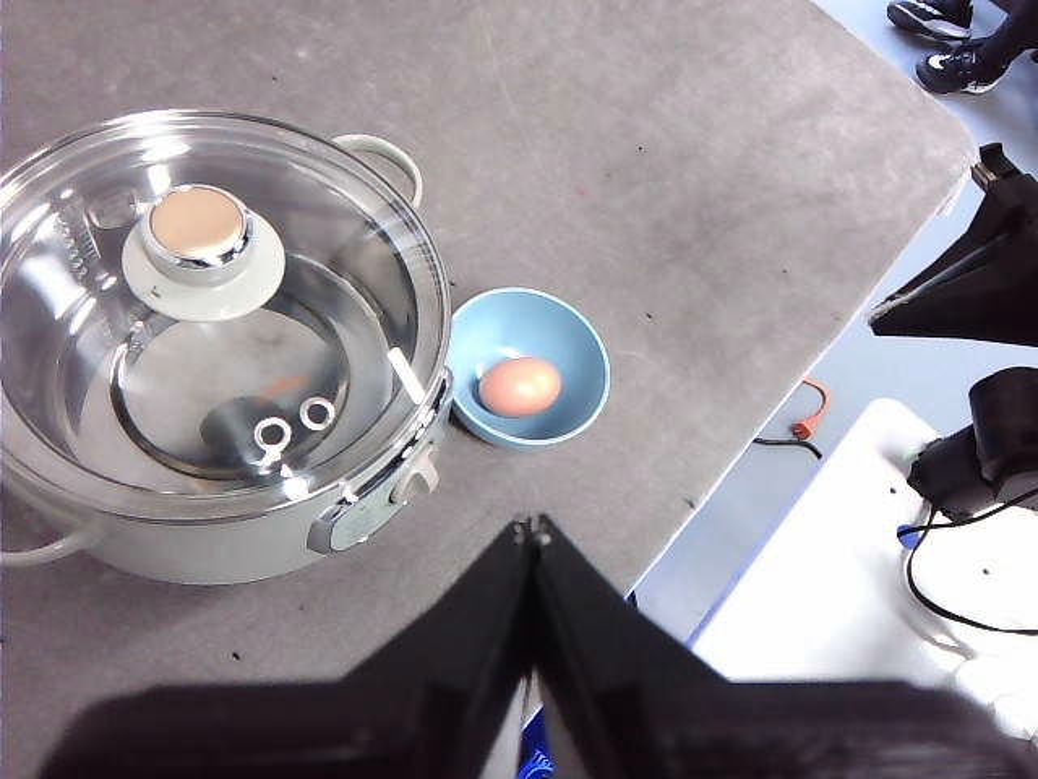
Shove the egg at pixel [524, 385] toward the lid: does it go left or right in this picture?
=> Left
If the lid tows the egg at pixel [524, 385] behind it, which way is the pair heading in the image, right or left?
=> Left
